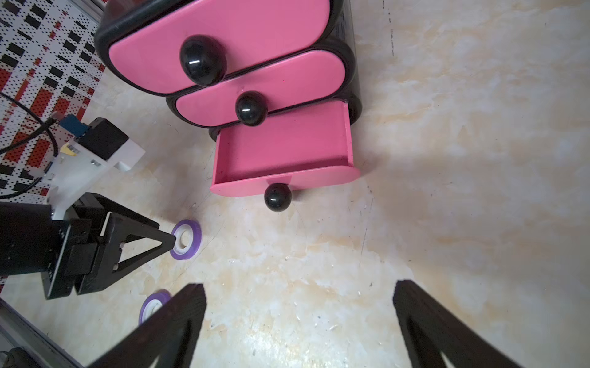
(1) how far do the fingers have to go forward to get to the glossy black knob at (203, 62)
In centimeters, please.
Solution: 10.0
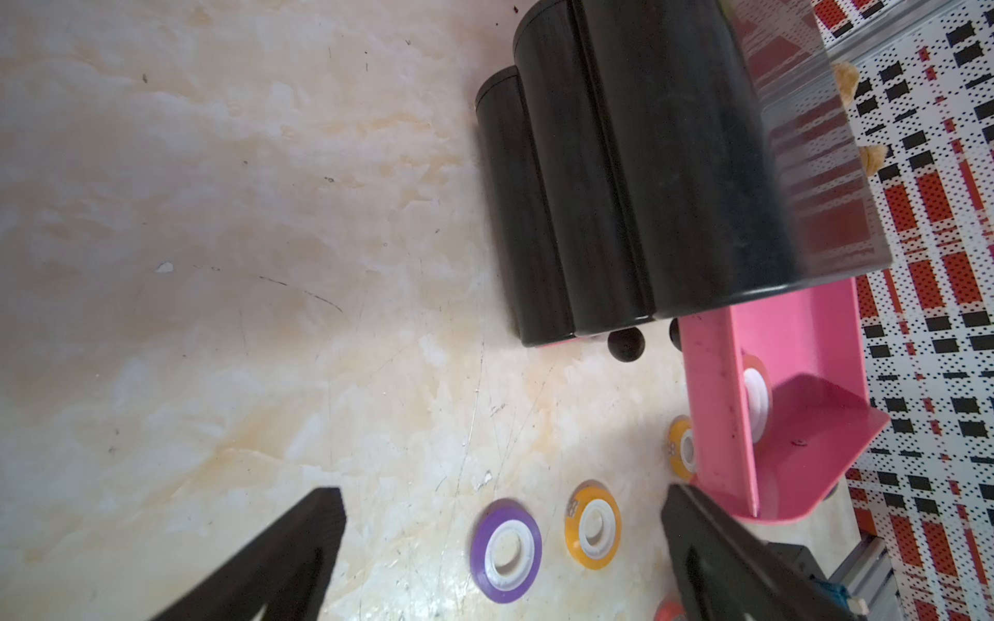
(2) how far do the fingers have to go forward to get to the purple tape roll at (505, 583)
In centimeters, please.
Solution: 6.8
